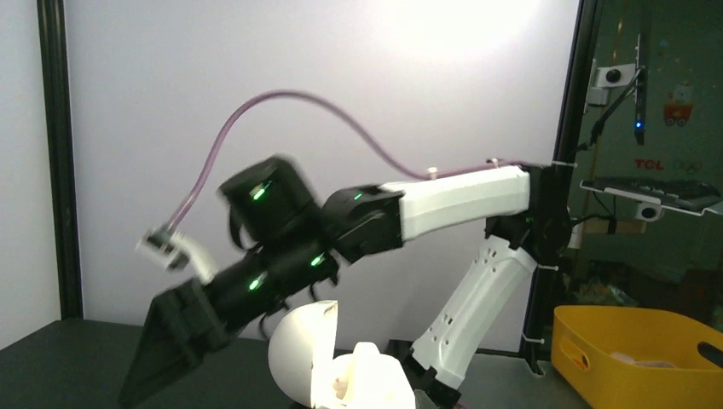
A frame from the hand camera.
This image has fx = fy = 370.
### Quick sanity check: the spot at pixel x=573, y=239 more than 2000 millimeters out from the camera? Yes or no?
no

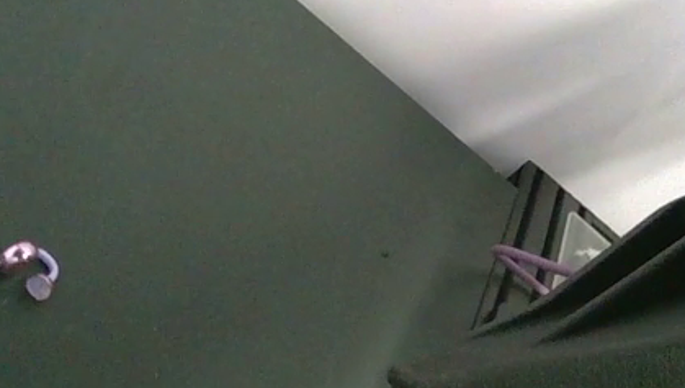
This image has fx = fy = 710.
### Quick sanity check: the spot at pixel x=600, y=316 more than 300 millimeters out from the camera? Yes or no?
no

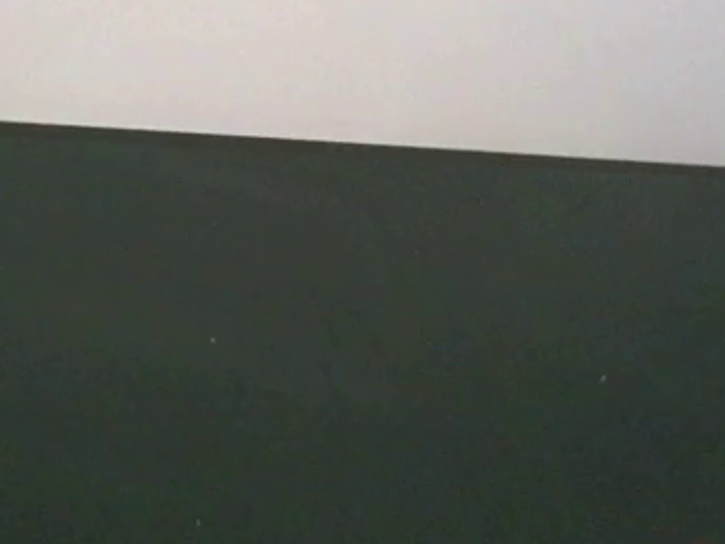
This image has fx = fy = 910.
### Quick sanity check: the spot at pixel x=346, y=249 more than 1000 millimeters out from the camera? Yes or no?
no

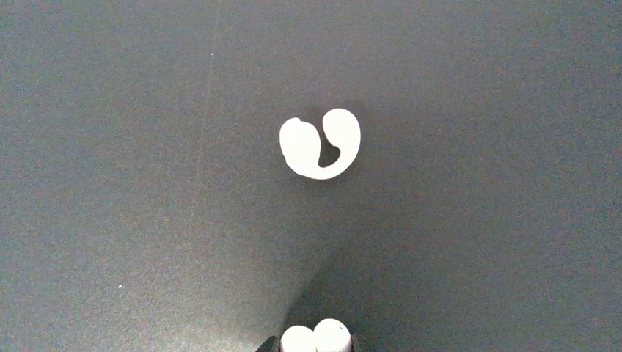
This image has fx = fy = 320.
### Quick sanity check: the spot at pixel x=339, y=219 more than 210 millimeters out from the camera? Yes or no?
no

